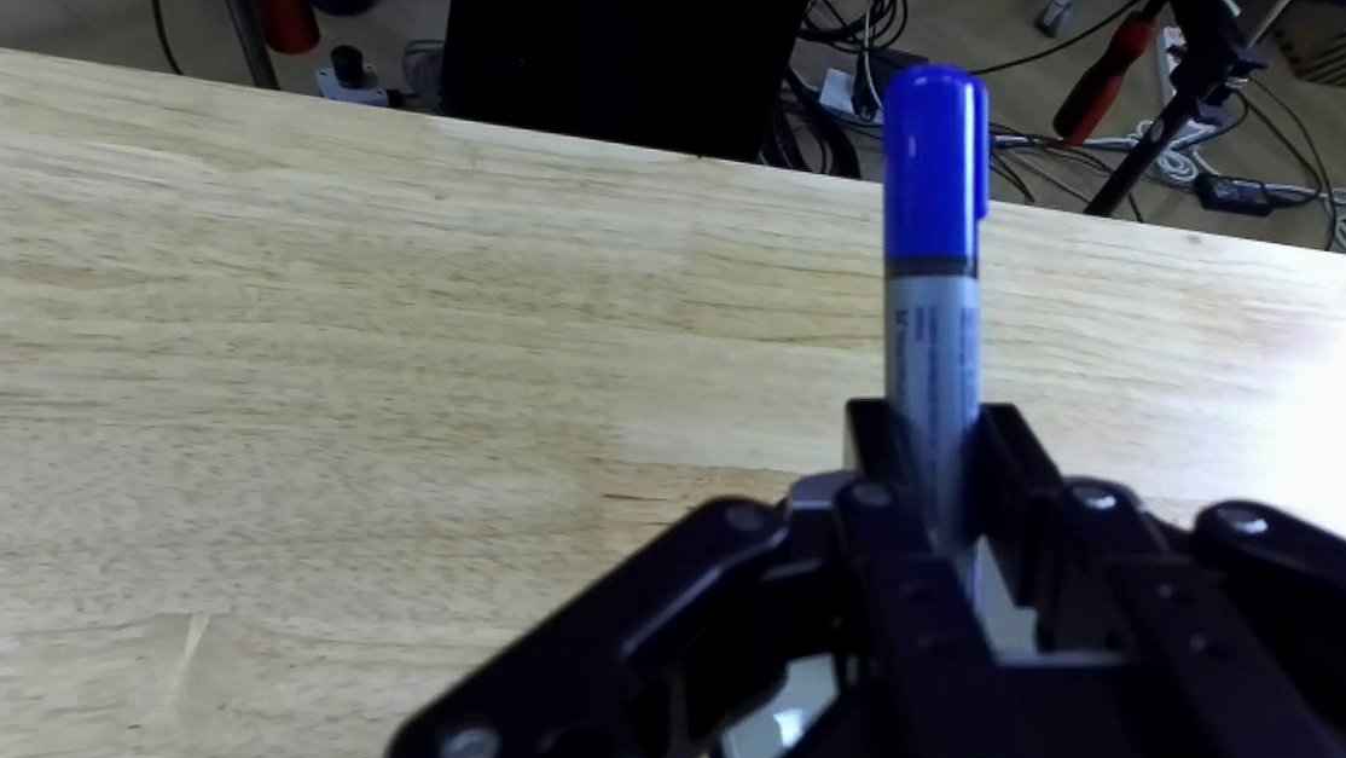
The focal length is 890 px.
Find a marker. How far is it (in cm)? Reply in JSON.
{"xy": [930, 340], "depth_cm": 16.1}
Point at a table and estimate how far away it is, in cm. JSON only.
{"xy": [363, 430], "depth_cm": 25.8}
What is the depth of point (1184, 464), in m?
0.331
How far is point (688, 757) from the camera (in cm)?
10.8
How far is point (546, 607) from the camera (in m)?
0.244
